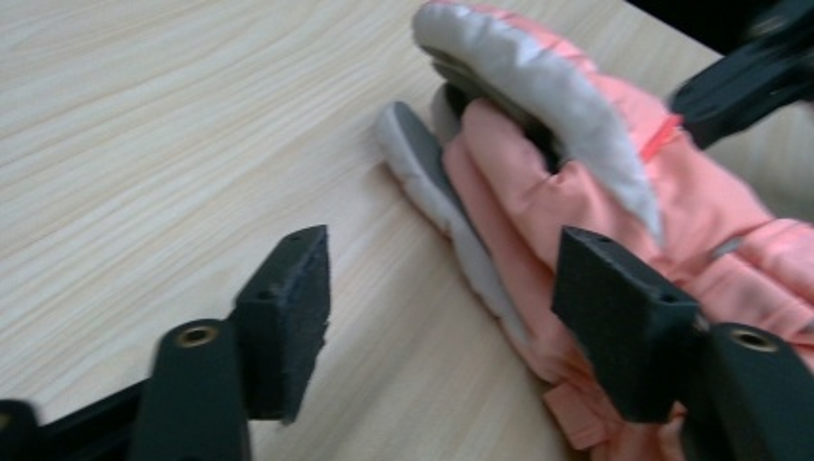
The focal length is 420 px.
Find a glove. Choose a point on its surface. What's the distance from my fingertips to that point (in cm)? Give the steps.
Where the fingertips would meet: at (444, 254), depth ≈ 11.2 cm
Glove: at (636, 189), depth ≈ 12.7 cm
Ahead = object depth − fingertip depth = 12.7 − 11.2 = 1.5 cm
Right of the fingertips ≈ 6.1 cm
Down from the fingertips ≈ -1.9 cm
Total distance = √(ahead² + right² + down²) = √(1.5² + 6.1² + (-1.9)²) = 6.6 cm
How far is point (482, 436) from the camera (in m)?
0.154
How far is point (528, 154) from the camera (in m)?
0.156
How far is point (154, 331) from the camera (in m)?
0.147
